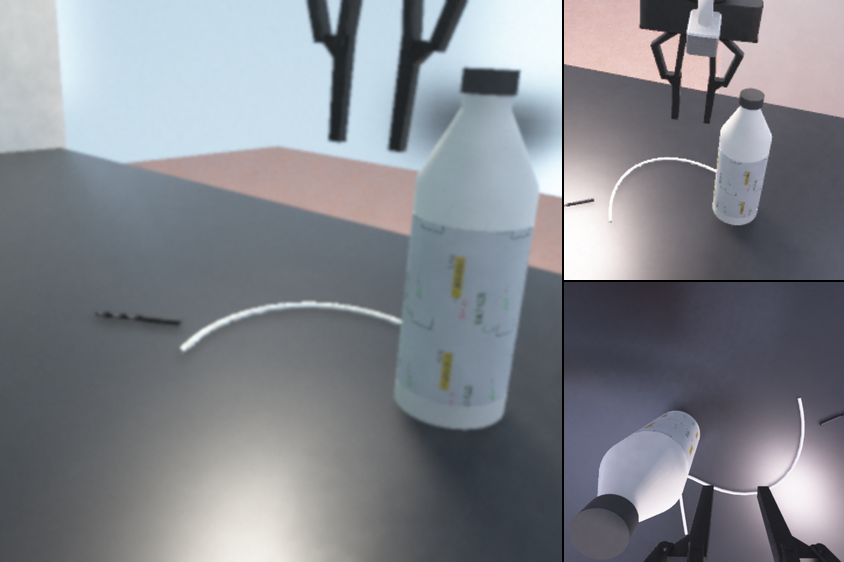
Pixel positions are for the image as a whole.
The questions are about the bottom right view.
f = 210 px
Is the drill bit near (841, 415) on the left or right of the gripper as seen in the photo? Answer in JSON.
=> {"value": "right"}
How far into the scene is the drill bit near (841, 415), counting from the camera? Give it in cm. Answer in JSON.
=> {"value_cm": 29.9}
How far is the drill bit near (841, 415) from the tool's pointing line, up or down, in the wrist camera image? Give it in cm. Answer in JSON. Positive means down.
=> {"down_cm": -3.1}
